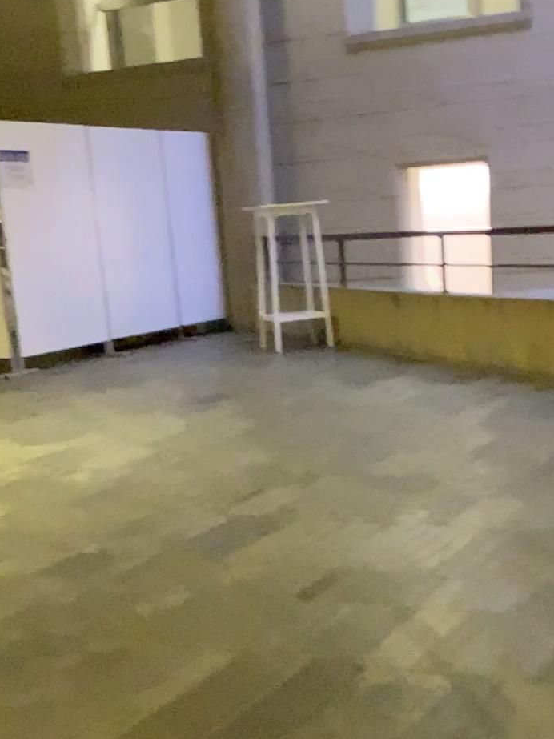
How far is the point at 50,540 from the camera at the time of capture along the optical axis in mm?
4486

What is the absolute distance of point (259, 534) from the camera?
170 inches

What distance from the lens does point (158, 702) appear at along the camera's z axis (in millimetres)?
2889

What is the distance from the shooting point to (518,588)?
11.5ft

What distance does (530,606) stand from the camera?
11.0 ft

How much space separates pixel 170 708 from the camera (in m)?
2.84

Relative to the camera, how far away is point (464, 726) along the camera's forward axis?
2602 millimetres

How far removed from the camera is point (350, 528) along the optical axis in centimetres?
429
